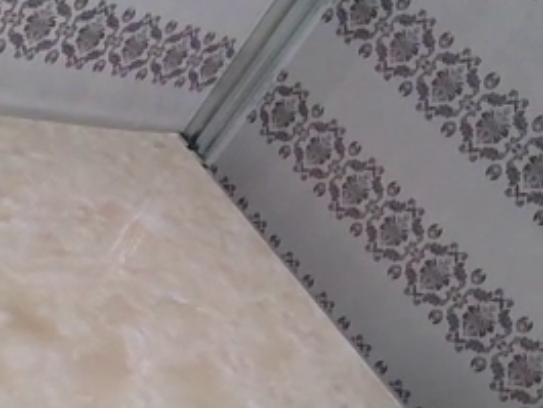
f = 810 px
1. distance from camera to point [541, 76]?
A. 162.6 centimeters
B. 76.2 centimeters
B.
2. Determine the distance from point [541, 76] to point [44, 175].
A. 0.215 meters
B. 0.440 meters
B.
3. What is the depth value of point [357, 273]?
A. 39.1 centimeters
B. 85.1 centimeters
B.
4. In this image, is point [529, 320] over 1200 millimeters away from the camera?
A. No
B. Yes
A.
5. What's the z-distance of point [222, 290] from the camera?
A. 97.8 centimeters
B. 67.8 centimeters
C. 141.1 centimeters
B.
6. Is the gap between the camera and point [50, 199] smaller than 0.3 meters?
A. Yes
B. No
B.
